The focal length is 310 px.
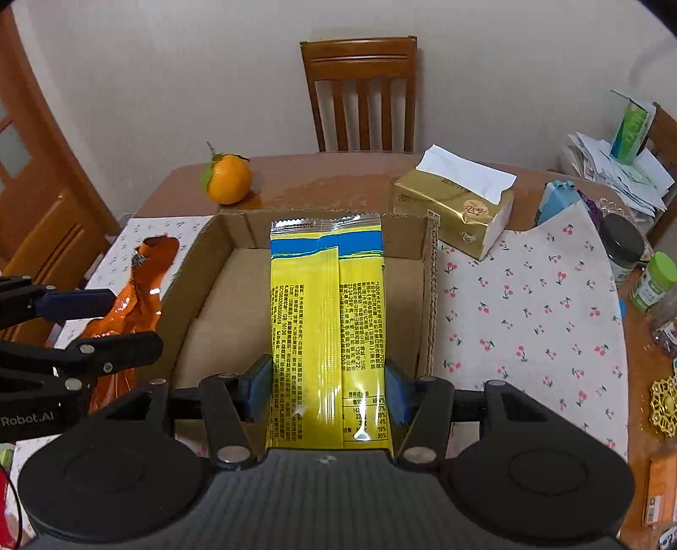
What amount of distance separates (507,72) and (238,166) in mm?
1005

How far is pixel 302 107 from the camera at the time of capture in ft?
3.57

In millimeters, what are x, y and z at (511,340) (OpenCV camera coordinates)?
(194, 53, 289)

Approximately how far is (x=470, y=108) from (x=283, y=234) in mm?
1136

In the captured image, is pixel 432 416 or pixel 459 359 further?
pixel 459 359

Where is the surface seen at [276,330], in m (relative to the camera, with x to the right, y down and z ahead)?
(-0.024, 0.019, 0.146)

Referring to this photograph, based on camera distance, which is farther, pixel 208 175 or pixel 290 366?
pixel 208 175

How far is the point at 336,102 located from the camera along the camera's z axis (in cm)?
97.6

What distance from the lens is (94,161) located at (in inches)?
57.49

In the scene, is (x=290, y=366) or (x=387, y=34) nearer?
(x=290, y=366)

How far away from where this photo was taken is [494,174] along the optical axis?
0.36 m

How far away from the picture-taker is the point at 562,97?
0.75m

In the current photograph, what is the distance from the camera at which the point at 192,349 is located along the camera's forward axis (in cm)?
31.8

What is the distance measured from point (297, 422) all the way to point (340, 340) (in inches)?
1.63

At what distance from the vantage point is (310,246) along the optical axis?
165 millimetres

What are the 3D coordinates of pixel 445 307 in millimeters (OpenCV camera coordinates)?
(127, 19, 325)

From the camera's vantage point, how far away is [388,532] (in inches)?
1.46

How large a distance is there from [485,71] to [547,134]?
358mm

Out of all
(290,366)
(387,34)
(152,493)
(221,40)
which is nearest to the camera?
(152,493)

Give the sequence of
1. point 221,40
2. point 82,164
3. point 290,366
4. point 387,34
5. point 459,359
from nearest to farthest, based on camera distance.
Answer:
point 290,366, point 459,359, point 387,34, point 221,40, point 82,164

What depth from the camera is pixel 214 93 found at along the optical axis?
1071 mm

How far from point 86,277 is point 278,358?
0.59m

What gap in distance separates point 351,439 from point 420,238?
0.26 m
